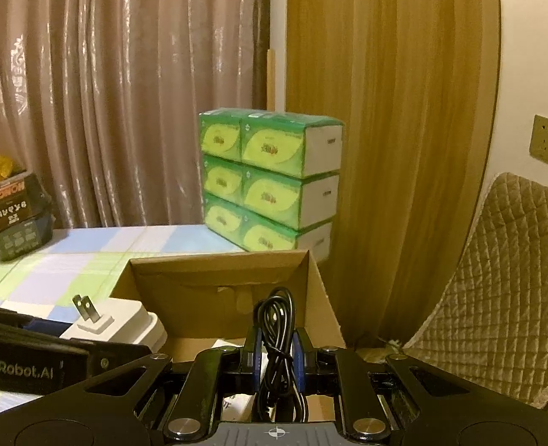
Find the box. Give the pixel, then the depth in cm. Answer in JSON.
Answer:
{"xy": [319, 288], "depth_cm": 29.9}

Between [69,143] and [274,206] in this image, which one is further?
[69,143]

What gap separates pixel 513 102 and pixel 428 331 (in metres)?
0.625

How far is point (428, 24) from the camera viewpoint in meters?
0.514

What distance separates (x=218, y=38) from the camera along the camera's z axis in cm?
122.9

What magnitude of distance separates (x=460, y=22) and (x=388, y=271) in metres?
0.649

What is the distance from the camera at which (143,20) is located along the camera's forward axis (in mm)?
1163

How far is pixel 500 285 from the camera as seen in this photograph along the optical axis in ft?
1.695

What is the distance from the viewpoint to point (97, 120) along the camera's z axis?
1.297 m

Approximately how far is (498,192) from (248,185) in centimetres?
51.3

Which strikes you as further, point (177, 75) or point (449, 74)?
point (177, 75)

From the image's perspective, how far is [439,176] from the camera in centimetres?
67.1

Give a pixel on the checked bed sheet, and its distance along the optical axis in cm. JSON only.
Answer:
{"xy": [79, 263], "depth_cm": 55.7}

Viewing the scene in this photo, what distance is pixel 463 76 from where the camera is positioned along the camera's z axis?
562mm

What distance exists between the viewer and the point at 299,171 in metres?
0.441

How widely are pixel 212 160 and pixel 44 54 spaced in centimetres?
137.7

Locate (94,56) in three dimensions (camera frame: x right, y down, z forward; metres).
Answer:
(-0.828, -0.809, 1.163)

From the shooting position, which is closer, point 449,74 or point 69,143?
point 449,74

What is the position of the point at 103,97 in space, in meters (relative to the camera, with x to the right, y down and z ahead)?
(-0.802, -0.621, 1.269)
